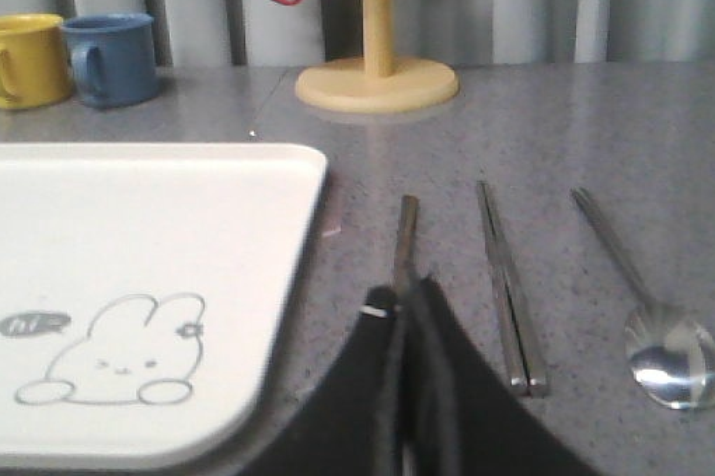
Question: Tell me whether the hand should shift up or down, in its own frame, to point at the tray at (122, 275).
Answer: It's down in the gripper's frame.

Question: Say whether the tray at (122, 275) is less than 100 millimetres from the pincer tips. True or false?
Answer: false

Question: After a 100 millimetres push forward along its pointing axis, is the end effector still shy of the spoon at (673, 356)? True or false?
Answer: true

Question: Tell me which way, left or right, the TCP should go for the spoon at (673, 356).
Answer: Should be right.

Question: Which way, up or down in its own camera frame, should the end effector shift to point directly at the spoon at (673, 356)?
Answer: Move the hand down.

